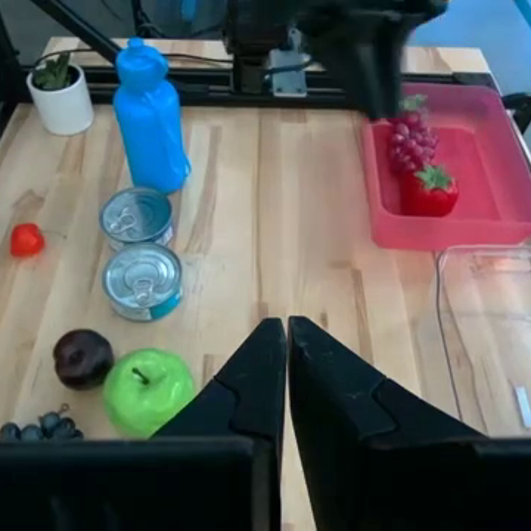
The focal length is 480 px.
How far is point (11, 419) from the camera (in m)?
0.453
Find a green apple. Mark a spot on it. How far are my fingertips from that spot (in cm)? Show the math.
Where the fingertips would meet: at (294, 343), depth ≈ 10.9 cm
Green apple: at (151, 384), depth ≈ 40.8 cm
Ahead = object depth - fingertip depth = 40.8 - 10.9 = 29.9 cm
Right of the fingertips ≈ -9.3 cm
Down from the fingertips ≈ 8.6 cm
Total distance = sqrt(ahead^2 + right^2 + down^2) = sqrt(29.9^2 + (-9.3)^2 + 8.6^2) = 32.5 cm
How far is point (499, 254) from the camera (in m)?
0.575
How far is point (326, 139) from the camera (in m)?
0.699
